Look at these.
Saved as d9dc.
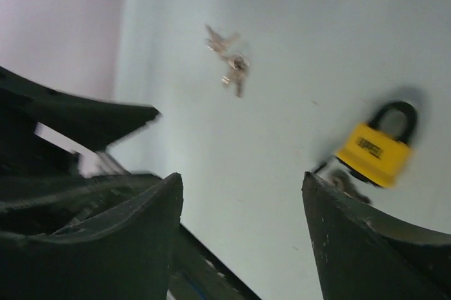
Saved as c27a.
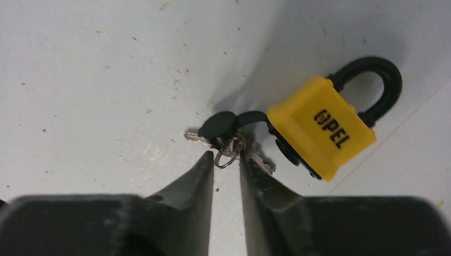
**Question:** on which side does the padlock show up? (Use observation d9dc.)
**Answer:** right

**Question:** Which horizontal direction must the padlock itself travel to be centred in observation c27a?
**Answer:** left

